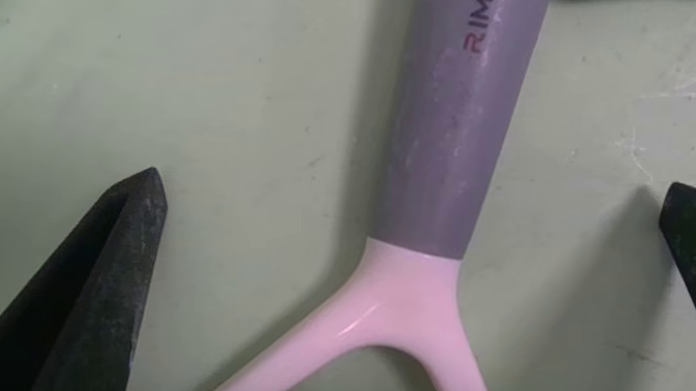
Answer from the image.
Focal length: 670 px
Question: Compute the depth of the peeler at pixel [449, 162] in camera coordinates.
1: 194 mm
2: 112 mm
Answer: 2

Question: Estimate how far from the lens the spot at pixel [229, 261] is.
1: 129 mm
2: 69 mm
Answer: 1

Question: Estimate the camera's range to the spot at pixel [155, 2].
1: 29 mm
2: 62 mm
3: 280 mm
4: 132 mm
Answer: 4

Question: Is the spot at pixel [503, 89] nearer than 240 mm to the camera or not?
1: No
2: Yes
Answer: 2

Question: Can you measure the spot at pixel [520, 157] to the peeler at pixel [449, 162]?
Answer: 23 mm

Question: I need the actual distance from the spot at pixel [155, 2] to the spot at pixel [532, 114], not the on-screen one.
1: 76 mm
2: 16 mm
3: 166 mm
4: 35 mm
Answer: 1

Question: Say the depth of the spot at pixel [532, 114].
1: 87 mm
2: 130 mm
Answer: 2

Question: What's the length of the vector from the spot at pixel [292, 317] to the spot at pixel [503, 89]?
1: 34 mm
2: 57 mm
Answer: 2

